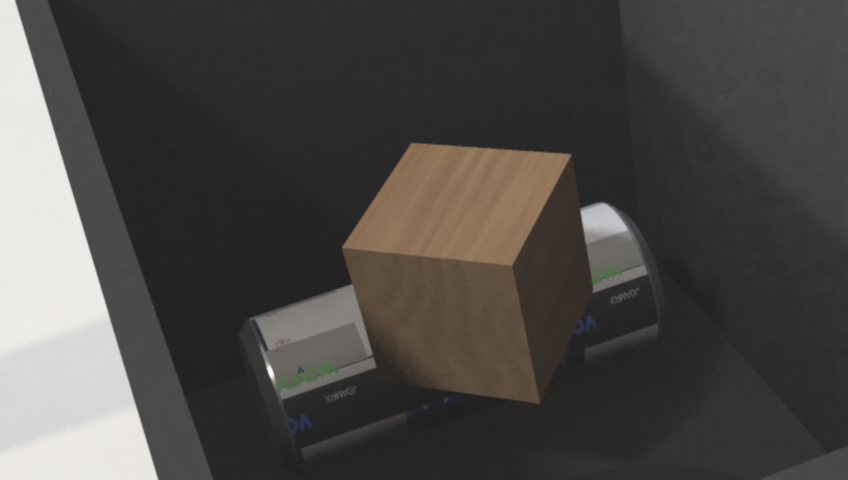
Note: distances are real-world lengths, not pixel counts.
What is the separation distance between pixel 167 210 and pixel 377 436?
102 mm

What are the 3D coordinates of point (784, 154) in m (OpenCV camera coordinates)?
(0.103, -0.024, 0.433)

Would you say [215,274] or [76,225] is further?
[76,225]

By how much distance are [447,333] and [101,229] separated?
0.432ft

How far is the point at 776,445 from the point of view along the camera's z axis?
0.476m

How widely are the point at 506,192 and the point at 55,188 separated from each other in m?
0.317

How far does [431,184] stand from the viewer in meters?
0.439

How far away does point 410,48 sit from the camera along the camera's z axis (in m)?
0.502

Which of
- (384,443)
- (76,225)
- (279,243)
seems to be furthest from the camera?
(76,225)

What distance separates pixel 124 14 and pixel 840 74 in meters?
0.213

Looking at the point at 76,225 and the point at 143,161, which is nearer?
the point at 143,161

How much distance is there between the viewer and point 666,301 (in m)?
0.544

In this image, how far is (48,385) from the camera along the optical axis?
56.5 centimetres

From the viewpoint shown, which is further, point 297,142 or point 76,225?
point 76,225

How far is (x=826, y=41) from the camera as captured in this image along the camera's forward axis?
15.33 inches

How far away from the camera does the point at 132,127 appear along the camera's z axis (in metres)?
0.483

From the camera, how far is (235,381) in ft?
1.787

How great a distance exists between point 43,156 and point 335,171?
0.799 ft

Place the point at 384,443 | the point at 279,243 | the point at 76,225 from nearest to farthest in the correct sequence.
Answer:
the point at 384,443
the point at 279,243
the point at 76,225

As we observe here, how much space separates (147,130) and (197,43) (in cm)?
3.3

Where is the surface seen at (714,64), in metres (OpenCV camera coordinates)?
(0.088, -0.053, 0.460)

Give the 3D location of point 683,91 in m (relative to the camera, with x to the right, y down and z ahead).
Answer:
(0.084, -0.048, 0.490)

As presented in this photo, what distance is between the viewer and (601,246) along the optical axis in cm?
49.1
